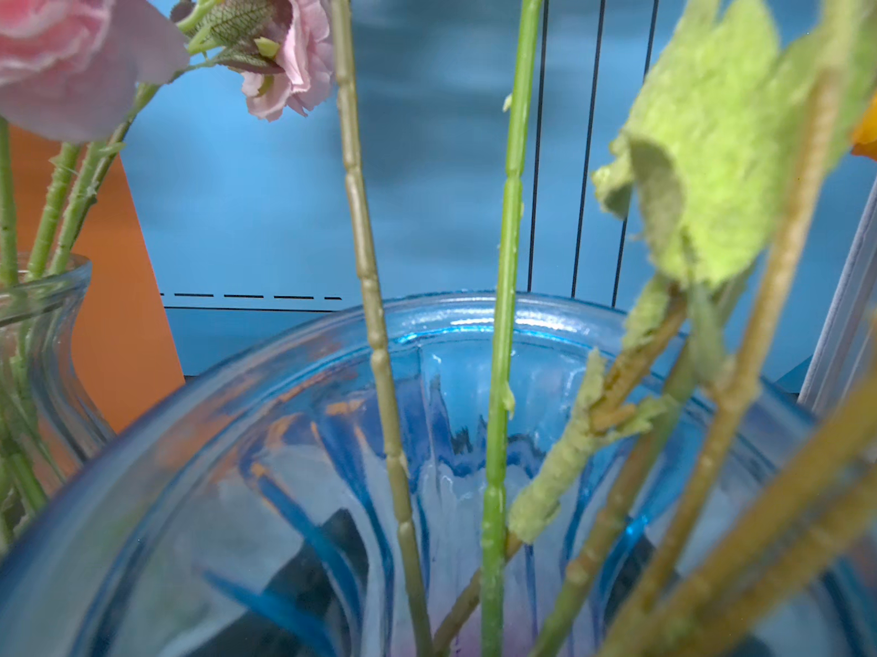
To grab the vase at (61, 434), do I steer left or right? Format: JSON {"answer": "left"}
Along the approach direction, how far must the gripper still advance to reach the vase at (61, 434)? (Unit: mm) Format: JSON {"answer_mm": 61}
